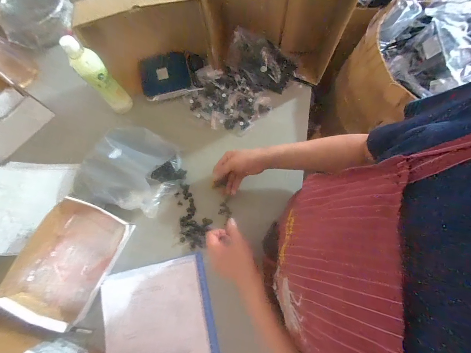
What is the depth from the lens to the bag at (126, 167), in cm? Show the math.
Opposite edges: (80, 164), (176, 187)
Real size parallel to the image plane ≈ 23.8 cm
Size in the image = √((176 − 80)² + (187 − 164)²) = 99 px
Focal length ≈ 210 px
Depth = focal length × real size ÷ size in the image = 210 × 23.8 ÷ 99 = 50.5 cm
